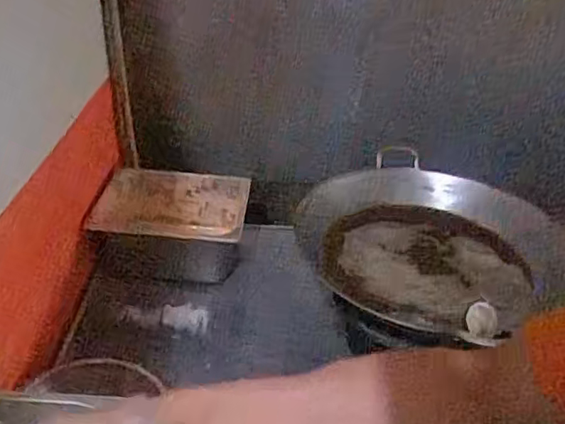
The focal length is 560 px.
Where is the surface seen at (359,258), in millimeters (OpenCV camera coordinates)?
(133, 81, 985)

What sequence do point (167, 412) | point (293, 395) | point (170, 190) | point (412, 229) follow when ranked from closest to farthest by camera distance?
point (167, 412), point (293, 395), point (412, 229), point (170, 190)

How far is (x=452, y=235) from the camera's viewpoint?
1078mm

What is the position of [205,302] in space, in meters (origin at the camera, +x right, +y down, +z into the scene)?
(-0.161, 0.188, 1.161)

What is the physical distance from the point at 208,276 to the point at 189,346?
0.151 m

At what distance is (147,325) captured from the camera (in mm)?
1096

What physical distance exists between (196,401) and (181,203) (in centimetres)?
97.3

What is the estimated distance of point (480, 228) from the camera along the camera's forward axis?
1101 millimetres

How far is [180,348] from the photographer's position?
1108 millimetres

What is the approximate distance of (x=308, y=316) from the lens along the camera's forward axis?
45.36 inches

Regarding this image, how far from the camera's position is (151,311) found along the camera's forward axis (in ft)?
3.635

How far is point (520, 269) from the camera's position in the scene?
3.369 ft

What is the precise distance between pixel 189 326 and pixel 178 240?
0.571ft

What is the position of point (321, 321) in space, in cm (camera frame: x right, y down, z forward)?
(7.9, 22.3, 115.2)

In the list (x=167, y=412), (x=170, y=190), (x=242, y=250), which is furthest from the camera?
(x=170, y=190)

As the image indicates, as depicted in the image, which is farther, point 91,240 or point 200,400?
point 91,240

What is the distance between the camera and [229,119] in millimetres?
1009

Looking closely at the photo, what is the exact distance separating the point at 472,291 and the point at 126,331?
64.6cm

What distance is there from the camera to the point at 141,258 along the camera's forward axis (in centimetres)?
112.8

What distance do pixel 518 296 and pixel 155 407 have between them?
78.1 centimetres

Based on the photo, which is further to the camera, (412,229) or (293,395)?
(412,229)

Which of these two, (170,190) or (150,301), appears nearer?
(150,301)

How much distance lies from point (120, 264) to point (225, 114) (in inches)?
14.53
